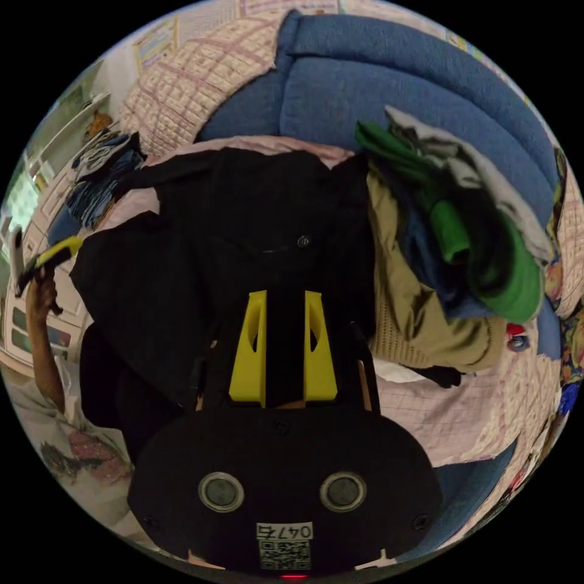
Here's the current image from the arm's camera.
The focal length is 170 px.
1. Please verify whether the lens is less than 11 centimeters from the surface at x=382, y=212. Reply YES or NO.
NO
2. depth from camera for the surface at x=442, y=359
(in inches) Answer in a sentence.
The camera sees the surface at x=442, y=359 at a depth of 6.1 inches.
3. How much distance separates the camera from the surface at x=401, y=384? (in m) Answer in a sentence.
Along the camera's viewing axis, the surface at x=401, y=384 is 0.237 meters out.
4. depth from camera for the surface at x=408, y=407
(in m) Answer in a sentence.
The range from the camera to the surface at x=408, y=407 is 0.225 meters.
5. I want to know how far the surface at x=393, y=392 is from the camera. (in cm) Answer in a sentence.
The camera sees the surface at x=393, y=392 at a depth of 23.5 centimeters.
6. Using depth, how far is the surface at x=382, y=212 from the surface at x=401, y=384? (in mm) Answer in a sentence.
The segment joining the surface at x=382, y=212 and the surface at x=401, y=384 has a length of 280 millimeters.
